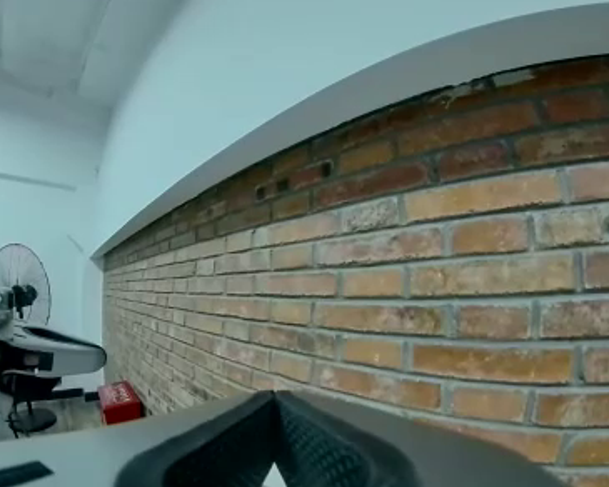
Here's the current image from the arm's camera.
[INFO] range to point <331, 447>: 0.069 m
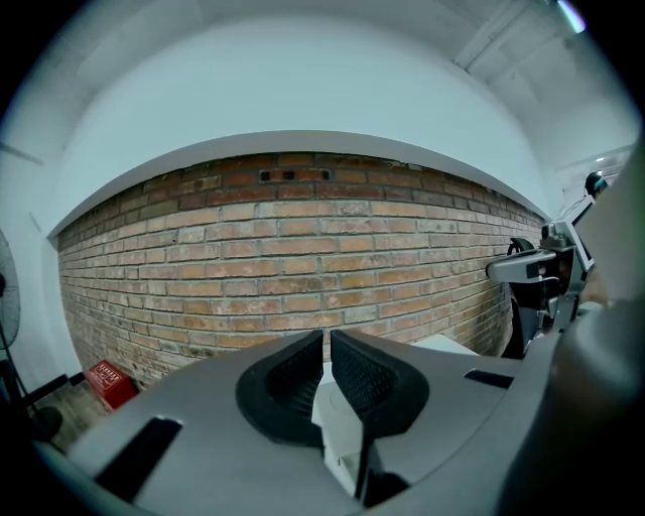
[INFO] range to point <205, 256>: 0.400 m
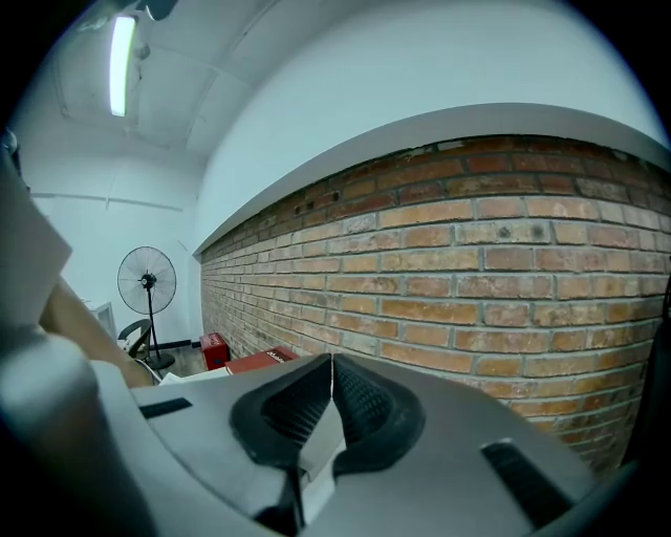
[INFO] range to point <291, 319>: 0.600 m
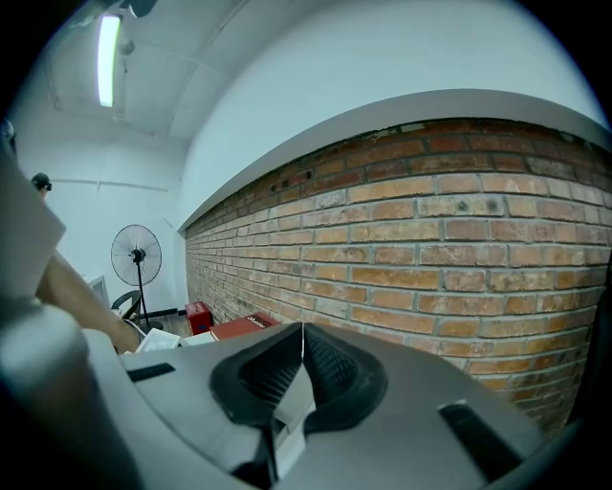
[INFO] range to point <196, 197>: 0.988 m
